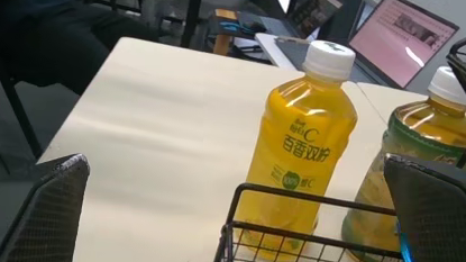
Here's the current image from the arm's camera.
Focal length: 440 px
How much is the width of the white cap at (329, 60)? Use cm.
3.1

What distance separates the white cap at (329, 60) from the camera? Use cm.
28.3

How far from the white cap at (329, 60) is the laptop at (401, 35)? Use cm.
110.5

